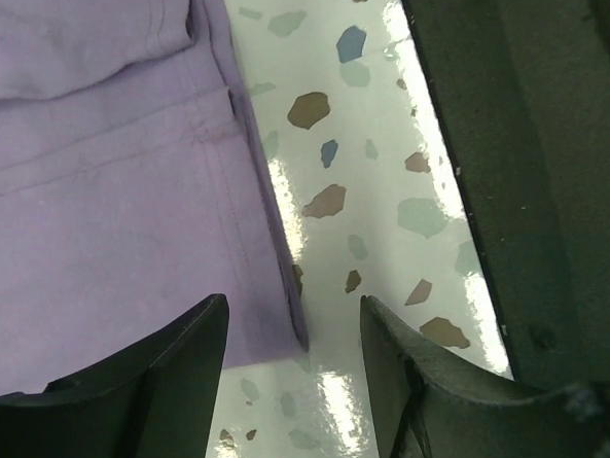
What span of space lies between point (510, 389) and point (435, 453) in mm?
18

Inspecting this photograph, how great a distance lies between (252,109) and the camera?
7.06 inches

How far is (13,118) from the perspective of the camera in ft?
0.67

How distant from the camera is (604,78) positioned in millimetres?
148

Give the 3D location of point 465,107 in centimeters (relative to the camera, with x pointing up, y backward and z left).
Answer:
(4.9, -15.9, -6.4)

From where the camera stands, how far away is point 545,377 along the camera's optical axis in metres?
0.15

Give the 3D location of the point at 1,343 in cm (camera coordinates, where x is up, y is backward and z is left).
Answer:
(-5.9, -20.6, 15.6)

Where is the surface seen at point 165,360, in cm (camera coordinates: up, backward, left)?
(-2.8, -8.5, 3.0)

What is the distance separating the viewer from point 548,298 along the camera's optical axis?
0.506ft

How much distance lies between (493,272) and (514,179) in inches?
1.49

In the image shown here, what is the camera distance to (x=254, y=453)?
0.597 feet

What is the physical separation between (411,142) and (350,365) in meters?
0.10

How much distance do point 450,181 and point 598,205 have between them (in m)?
0.06

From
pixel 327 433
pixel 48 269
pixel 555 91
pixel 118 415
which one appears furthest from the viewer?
pixel 48 269

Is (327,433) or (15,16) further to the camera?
(15,16)

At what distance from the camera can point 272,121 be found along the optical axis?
0.18 m

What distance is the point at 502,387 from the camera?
0.220ft

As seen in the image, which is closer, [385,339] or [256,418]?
[385,339]

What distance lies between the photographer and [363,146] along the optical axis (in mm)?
170

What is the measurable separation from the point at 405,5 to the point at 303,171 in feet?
0.26

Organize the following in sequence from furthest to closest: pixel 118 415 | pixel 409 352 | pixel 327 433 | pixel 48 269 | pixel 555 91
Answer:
pixel 48 269 → pixel 327 433 → pixel 555 91 → pixel 409 352 → pixel 118 415

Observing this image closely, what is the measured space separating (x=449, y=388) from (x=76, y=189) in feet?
0.64

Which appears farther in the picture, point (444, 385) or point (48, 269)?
point (48, 269)
